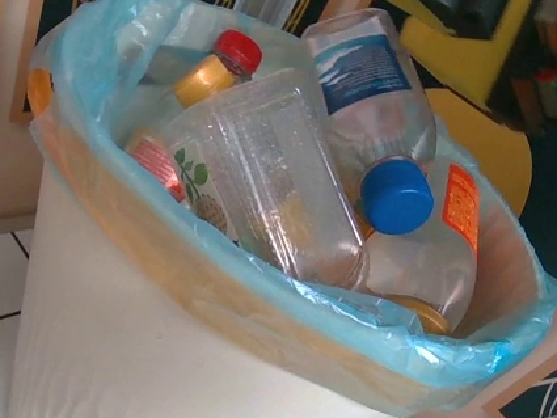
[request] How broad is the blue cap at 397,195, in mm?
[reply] 31 millimetres.
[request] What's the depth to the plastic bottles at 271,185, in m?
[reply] 0.220 metres.
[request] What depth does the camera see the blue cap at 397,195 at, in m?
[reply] 0.235 metres.
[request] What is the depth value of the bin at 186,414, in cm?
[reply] 22.1 centimetres.
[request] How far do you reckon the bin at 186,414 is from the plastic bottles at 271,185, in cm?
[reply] 10.4 centimetres.
